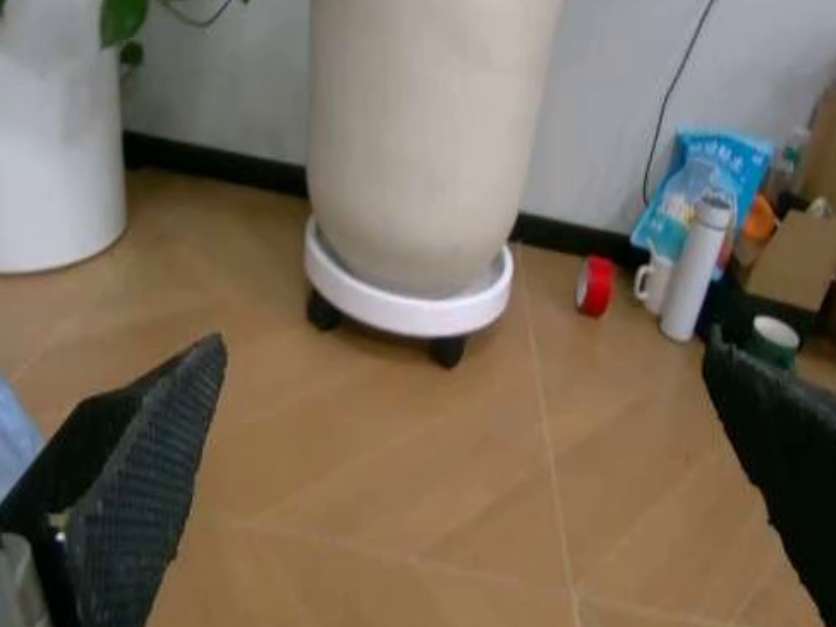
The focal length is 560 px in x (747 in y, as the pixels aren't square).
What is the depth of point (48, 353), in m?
0.858
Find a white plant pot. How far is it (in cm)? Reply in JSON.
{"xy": [433, 18], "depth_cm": 73.7}
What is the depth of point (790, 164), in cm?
120.3
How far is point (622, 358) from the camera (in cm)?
110.2
